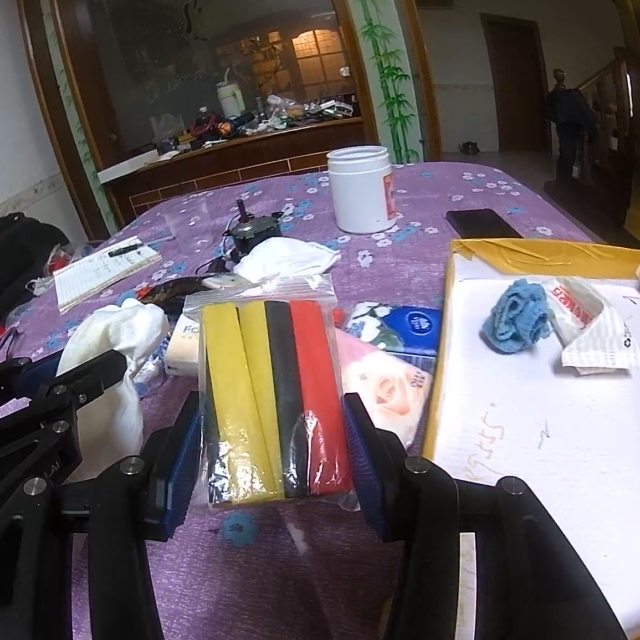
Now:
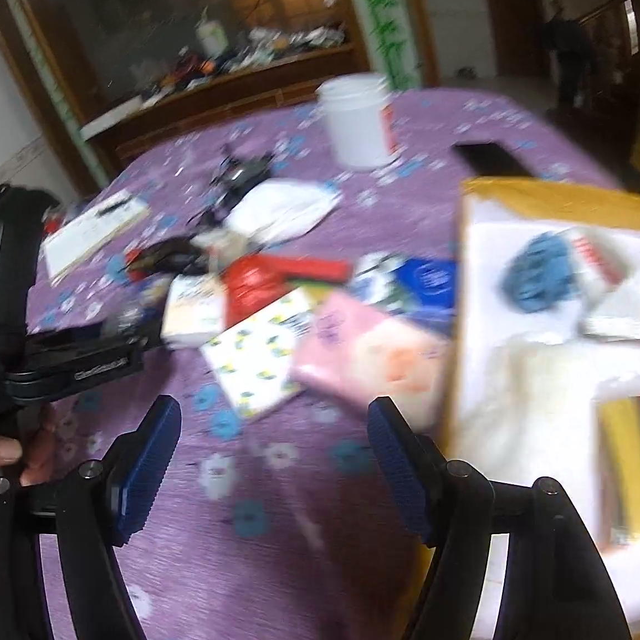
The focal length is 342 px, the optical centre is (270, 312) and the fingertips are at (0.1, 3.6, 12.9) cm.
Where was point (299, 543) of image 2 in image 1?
[284, 553]
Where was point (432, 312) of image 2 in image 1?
[418, 351]
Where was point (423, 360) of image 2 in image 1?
[407, 387]
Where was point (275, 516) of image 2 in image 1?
[262, 526]
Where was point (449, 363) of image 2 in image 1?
[430, 391]
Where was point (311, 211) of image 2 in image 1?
[313, 267]
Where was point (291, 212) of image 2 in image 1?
[295, 266]
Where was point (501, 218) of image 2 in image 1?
[485, 274]
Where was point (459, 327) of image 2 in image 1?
[440, 361]
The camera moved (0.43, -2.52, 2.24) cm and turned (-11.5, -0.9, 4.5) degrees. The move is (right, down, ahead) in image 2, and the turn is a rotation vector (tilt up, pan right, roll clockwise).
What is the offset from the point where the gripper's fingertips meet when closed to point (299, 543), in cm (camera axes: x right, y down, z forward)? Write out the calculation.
In image 1: (284, 553)
Lens distortion: large, but it mostly cancels out here
Corrected for the turn = (284, 553) rotated by (11.5, 0.9, -4.5) degrees = (302, 460)
Disparity in y = 460 - 543 = -83 px
Pixels from centre = 460 - 312 = 148 px
Depth = (focal length * move down - pixels from centre * move ahead) / disparity = (342 * (-2.52) - 148 * 2.24) / (-83) = (-861.84 - 331.52) / (-83) = -1193.36 / (-83) = 14.4 cm
Right of the camera ~ 1.4 cm
Down from the camera ~ 11.8 cm
From the fingertips = (right, down, depth) - fingertips = (1.4, 11.8, 14.4) - (0.1, 3.6, 12.9) = (1.3, 8.2, 1.5) cm
Is that point where the fingertips would close? no
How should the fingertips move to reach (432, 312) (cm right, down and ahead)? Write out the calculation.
In image 1: (418, 351)
Lens distortion: large, but it mostly cancels out here
Corrected for the turn = (418, 351) rotated by (11.5, 0.9, -4.5) degrees = (424, 270)
Disparity in y = 270 - 312 = -42 px
Pixels from centre = 270 - 312 = -42 px
Depth = (focal length * move down - pixels from centre * move ahead) / disparity = (342 * (-2.52) - (-42) * 2.24) / (-42) = (-861.84 - (-94.08)) / (-42) = -767.76 / (-42) = 18.3 cm
Right of the camera ~ 9.4 cm
Down from the camera ~ 0.0 cm
From the fingertips = (right, down, depth) - fingertips = (9.4, 0.0, 18.3) - (0.1, 3.6, 12.9) = (9.3, -3.6, 5.4) cm
Is that point where the fingertips would close? no
